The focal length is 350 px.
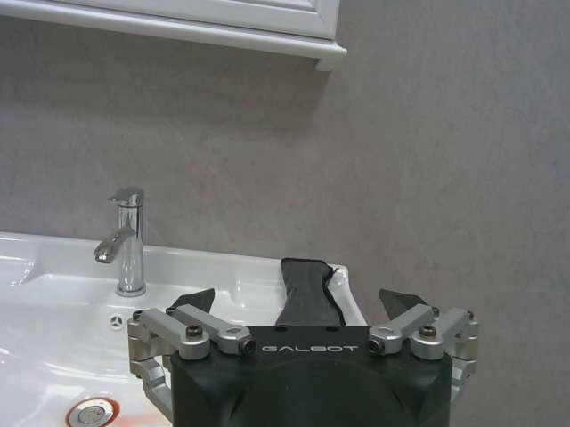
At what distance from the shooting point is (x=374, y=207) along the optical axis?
66.8 centimetres

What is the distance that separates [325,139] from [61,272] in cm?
54.4

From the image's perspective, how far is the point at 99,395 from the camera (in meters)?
0.522

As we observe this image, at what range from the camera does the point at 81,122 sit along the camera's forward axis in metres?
0.616

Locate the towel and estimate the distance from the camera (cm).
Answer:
[307,292], 57.7 cm

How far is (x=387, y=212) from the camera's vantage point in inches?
26.39

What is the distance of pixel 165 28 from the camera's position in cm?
48.6

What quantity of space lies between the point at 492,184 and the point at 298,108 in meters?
0.400

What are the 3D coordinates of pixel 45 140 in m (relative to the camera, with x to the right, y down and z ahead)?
(-0.423, -0.136, 0.622)

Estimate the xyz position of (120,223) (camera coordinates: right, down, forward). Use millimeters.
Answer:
(-263, 13, 571)

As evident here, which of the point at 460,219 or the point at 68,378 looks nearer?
the point at 68,378

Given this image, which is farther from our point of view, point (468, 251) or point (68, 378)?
point (468, 251)

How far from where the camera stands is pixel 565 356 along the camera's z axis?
0.746 meters

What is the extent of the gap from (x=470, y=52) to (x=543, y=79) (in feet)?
0.480

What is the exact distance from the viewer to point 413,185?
66.0cm

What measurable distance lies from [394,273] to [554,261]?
1.072 feet

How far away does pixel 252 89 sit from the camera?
2.009ft
